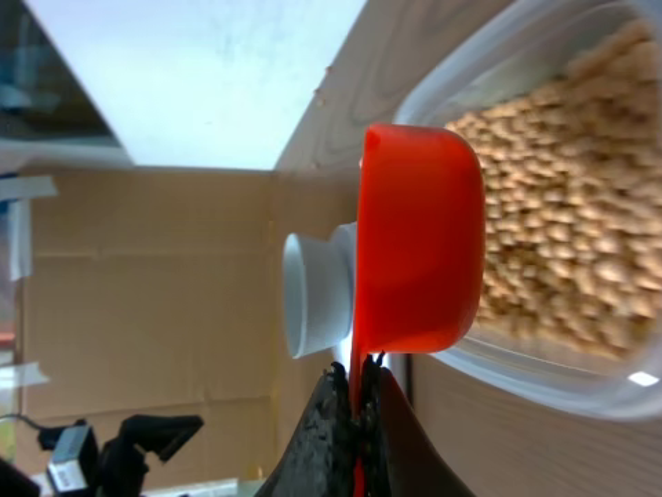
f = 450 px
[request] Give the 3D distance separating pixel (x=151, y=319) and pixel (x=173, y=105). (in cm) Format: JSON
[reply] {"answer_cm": 59.8}
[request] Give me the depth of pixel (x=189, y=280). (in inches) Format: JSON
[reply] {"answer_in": 46.2}
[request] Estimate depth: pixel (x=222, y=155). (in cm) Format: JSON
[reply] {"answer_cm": 108.5}
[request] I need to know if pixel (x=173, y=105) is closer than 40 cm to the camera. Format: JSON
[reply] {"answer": false}
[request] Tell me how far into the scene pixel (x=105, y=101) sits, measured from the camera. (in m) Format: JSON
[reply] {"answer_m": 0.758}
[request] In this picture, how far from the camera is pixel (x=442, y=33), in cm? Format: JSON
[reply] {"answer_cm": 31.9}
